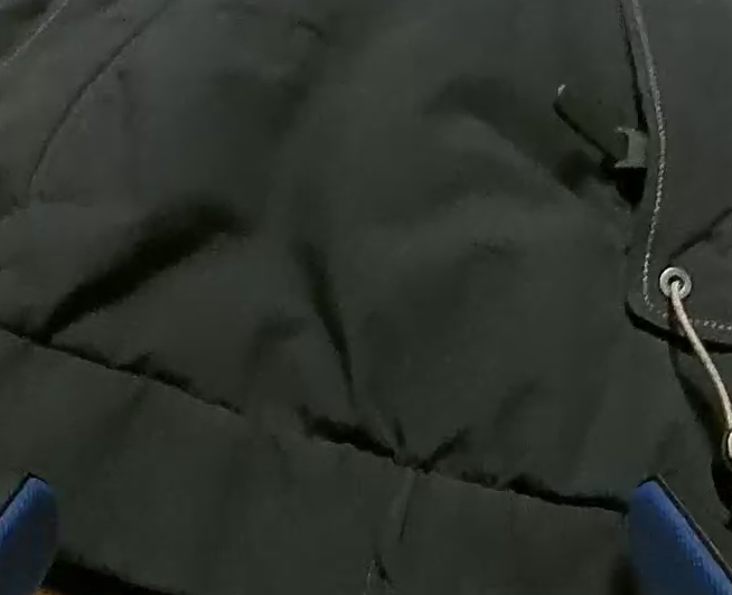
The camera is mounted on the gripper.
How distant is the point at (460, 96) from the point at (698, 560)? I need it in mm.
Around 126 mm
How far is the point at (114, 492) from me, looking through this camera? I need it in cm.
Around 12.3 cm
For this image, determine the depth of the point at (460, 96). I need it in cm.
Around 17.1 cm
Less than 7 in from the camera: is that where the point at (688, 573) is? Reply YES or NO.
YES
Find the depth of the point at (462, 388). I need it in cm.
Around 13.9 cm
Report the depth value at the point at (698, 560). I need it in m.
Around 0.084 m
